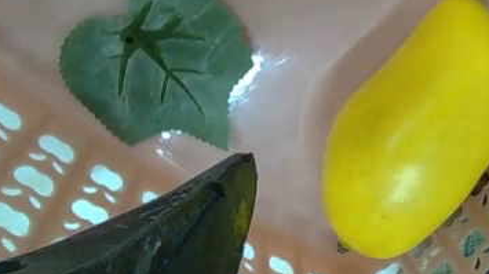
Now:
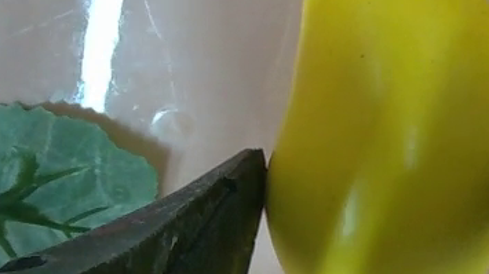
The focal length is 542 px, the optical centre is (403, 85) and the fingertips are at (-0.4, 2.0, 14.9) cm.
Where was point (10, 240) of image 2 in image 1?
[129, 62]
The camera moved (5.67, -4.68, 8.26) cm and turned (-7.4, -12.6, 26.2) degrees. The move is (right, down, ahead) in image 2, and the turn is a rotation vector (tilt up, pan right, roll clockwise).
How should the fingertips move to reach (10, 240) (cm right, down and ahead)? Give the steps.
Same point in image 1: (129, 62)
Lens distortion: small
With the camera's turn undone = (129, 62) rotated by (7.4, 12.6, -26.2) degrees = (263, 87)
Parallax in x = 263 − 10 = 253 px
Pixels from centre = 263 − 403 = -140 px
Depth = (focal length × move right − pixels from centre × move ahead) ÷ parallax = (542 × 5.67 − (-140) × 8.26) ÷ 253 = (3073.14 − (-1156.4)) ÷ 253 = 4229.54 ÷ 253 = 16.7 cm
Right of the camera ≈ -12.3 cm
Down from the camera ≈ 4.8 cm
From the fingertips = (right, down, depth) − fingertips = (-12.3, 4.8, 16.7) − (-0.4, 2.0, 14.9) = (-11.9, 2.8, 1.8) cm
Between the fingers? no
